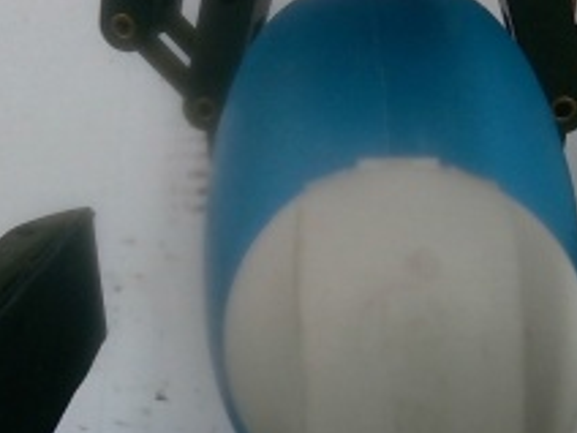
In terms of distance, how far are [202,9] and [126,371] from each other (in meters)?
0.331

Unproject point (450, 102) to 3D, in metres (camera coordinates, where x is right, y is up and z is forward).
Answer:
(0.018, 0.013, 0.066)

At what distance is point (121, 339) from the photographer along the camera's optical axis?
38.8cm

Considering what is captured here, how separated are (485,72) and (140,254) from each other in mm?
344

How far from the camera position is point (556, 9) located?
0.288 ft

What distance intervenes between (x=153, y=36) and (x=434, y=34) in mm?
49

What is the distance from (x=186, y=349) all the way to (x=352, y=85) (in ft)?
1.080

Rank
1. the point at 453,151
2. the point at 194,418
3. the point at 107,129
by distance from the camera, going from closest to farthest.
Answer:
the point at 453,151
the point at 194,418
the point at 107,129

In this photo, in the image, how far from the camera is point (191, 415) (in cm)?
37.6

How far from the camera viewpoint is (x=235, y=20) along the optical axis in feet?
0.321

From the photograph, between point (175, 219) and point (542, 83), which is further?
point (175, 219)

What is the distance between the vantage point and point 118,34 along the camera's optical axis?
0.102 m

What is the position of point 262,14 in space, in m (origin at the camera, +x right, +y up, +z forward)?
(-0.005, 0.035, 0.103)

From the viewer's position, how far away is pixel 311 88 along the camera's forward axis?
0.255 ft

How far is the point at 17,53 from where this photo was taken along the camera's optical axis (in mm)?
417

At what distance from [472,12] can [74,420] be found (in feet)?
1.249

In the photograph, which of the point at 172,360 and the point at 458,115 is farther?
the point at 172,360

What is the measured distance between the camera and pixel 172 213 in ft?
1.279

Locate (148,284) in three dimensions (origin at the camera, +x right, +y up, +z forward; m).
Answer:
(-0.092, -0.045, 0.388)

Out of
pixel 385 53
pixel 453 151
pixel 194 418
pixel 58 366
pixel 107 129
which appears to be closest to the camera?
pixel 453 151

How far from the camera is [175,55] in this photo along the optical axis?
10.9 cm

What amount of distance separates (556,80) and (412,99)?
0.122 ft

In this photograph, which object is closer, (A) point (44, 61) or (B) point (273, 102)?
(B) point (273, 102)
